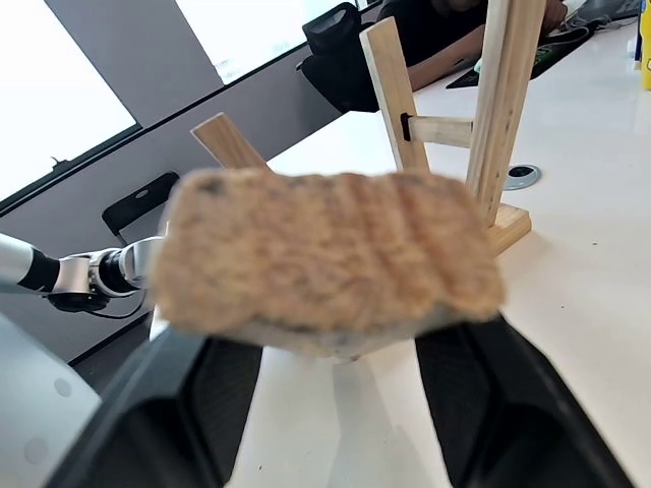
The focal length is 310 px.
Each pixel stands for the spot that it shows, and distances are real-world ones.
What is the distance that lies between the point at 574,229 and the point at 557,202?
4.8 cm

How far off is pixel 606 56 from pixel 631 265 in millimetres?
561

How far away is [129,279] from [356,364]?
1.021ft

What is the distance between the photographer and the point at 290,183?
6.1cm

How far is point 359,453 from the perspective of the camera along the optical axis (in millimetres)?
235

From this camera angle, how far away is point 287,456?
0.257 metres

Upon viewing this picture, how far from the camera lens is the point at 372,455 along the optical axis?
0.756 feet

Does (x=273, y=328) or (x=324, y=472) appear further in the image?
(x=324, y=472)

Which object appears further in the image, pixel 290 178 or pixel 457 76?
pixel 457 76

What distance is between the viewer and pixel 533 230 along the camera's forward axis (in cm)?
32.8

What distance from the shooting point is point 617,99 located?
0.445 metres

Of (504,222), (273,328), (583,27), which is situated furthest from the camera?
(583,27)

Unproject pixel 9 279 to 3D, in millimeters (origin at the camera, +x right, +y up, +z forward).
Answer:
(-390, -24, 371)

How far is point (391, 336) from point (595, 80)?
697mm

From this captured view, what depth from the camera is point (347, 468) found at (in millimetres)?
231

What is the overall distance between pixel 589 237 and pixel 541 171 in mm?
137

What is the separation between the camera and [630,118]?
0.400m

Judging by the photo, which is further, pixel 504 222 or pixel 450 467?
pixel 504 222

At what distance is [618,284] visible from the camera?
250mm

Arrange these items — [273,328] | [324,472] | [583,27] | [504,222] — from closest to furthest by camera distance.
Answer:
[273,328], [324,472], [504,222], [583,27]

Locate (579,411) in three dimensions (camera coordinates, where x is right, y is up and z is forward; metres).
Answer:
(0.041, -0.025, 0.051)

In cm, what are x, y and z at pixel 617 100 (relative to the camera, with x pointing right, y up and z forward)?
(42.0, 23.3, 44.3)

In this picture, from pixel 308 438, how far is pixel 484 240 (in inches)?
10.13
